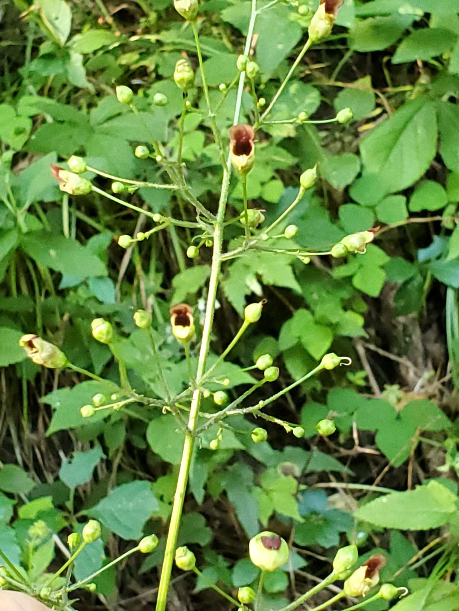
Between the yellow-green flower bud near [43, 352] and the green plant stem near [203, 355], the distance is 2.9 cm.
